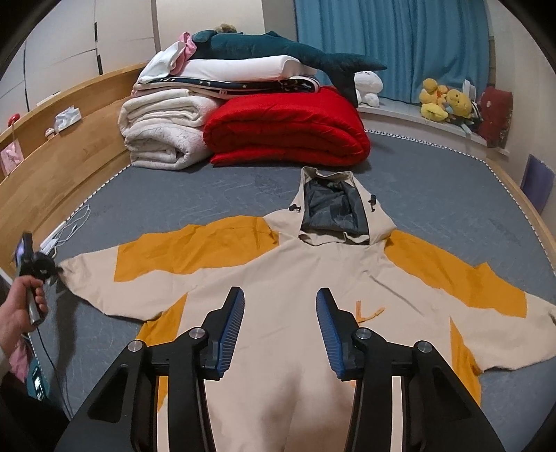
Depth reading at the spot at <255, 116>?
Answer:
It's 588mm away.
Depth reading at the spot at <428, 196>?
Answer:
It's 538mm away.
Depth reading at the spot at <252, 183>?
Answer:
It's 662mm away.
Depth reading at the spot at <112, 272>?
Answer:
It's 400mm away.
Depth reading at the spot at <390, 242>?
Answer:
It's 409mm away.
